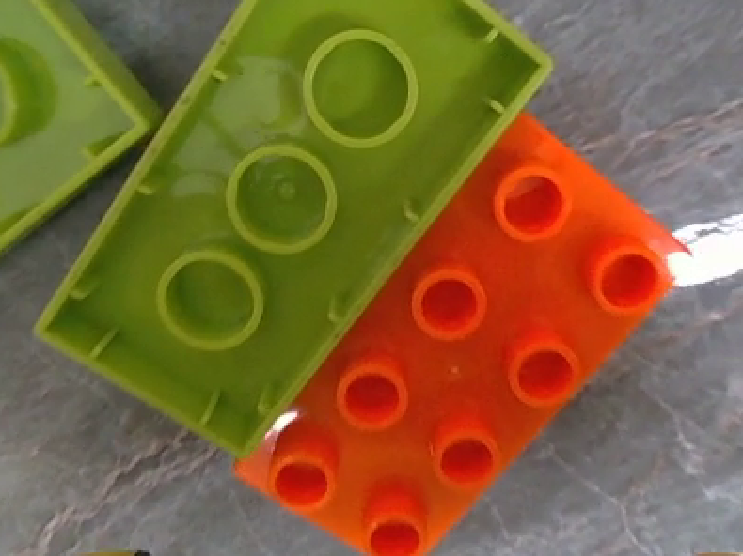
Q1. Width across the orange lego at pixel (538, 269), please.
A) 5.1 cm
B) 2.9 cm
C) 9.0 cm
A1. B

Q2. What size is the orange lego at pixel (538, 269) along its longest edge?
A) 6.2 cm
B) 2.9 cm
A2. A

